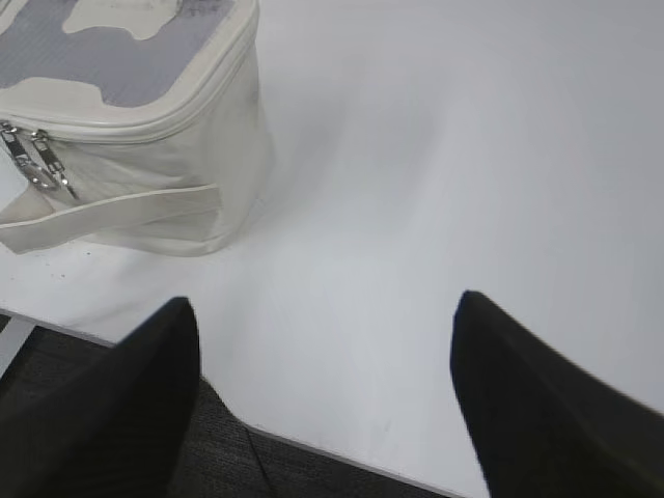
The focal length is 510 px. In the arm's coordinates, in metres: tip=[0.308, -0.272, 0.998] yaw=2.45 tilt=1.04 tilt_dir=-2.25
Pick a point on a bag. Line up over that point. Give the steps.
Bag: pixel (135, 135)
Spot straight below the gripper: (335, 489)
Gap right in the image ~ -0.106 m
Gap up in the image ~ 0.158 m
Image right, in the arm's axes = (cos(yaw), sin(yaw)) = (cos(2.45), sin(2.45)) = (-0.770, 0.638)
Image up, in the arm's axes = (-sin(yaw), cos(yaw)) = (-0.638, -0.770)
Move = gap right * image right + gap up * image up = -0.106 * (-0.770, 0.638) + 0.158 * (-0.638, -0.770) = (-0.019, -0.189) m
Goal = tip + move = (0.308, -0.272) + (-0.019, -0.189) = (0.289, -0.461) m
Length of the move = sqrt((-0.019)**2 + (-0.189)**2) = 0.190 m
Lined up already (within 0.02 m)? 0.190 >= 0.02, so no
